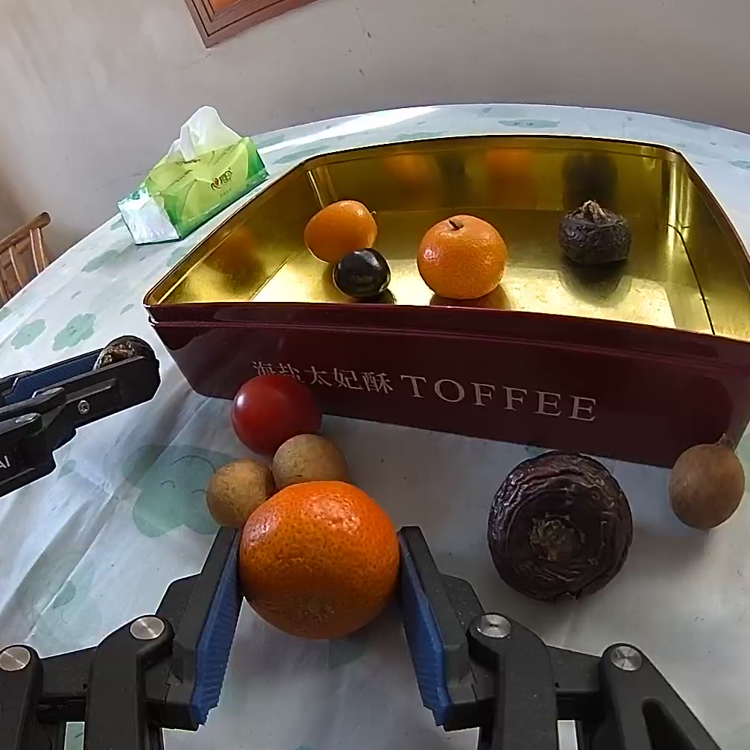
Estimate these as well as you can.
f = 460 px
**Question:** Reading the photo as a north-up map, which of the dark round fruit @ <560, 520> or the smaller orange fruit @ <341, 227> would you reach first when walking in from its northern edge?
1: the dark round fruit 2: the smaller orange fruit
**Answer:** 2

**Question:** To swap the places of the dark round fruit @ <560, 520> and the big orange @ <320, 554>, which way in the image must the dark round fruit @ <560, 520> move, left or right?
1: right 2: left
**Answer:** 2

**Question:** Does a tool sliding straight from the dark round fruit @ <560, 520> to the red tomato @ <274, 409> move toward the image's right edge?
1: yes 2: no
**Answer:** 2

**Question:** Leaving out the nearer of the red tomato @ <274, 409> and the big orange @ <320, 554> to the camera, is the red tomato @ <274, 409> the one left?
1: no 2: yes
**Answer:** 2

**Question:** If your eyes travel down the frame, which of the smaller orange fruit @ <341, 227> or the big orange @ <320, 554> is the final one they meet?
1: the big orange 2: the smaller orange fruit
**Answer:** 1

